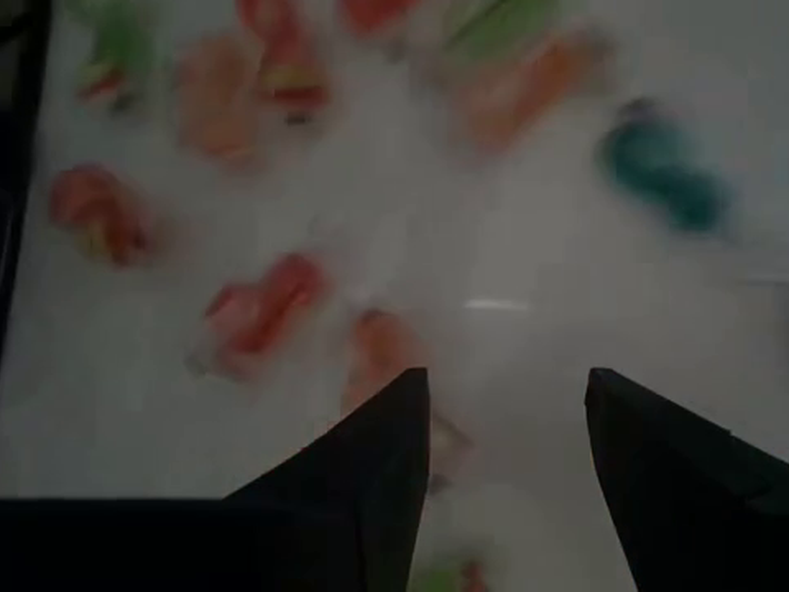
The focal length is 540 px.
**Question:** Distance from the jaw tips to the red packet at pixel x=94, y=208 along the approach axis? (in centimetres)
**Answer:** about 11.3 centimetres

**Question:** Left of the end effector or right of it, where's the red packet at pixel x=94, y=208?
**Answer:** left

